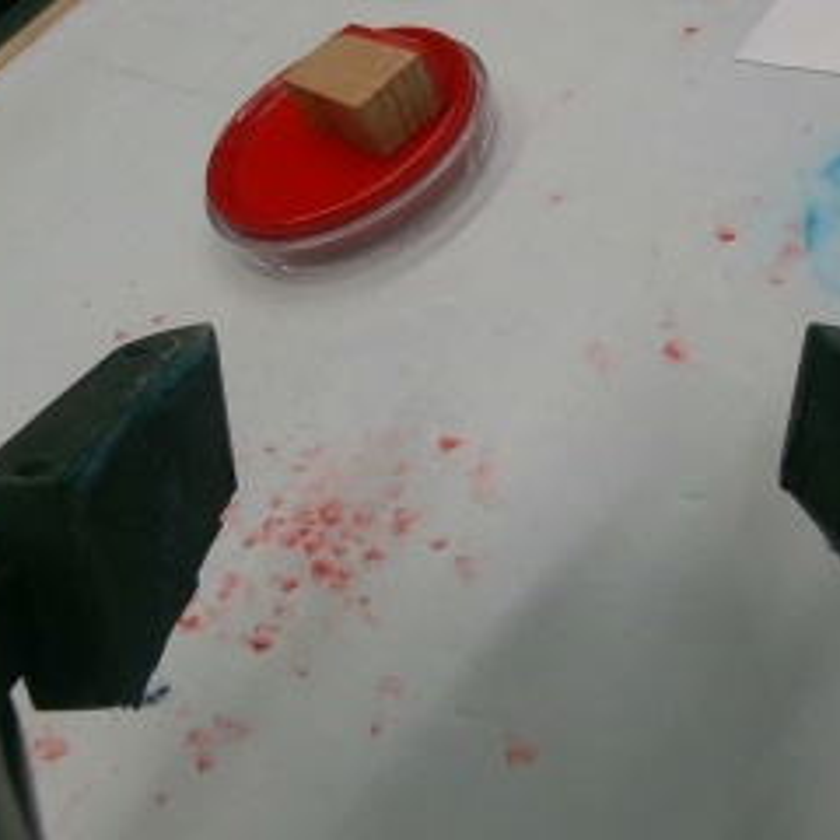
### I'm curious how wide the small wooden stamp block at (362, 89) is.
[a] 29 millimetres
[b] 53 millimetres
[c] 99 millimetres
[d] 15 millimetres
a

